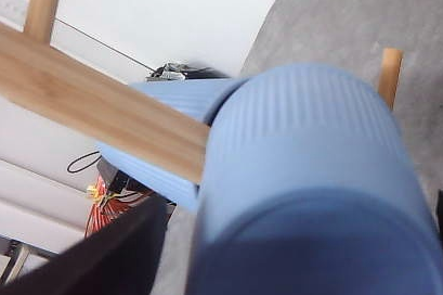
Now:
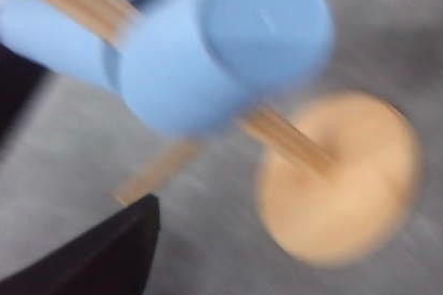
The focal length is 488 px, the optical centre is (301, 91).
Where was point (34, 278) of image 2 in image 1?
on the gripper
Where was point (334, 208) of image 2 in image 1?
out of view
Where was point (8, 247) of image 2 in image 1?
out of view
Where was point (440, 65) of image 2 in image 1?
out of view
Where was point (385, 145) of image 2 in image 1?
out of view
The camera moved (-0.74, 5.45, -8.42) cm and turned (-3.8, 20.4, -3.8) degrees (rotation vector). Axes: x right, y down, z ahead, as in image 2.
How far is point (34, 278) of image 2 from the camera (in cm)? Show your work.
Same point in image 1: it moves with the camera, so can't triangulate
Depth by eye ≈ 8.4 cm
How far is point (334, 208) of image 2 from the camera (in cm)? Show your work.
Same point in image 1: out of view, so can't triangulate
Depth by eye ≈ 38.1 cm
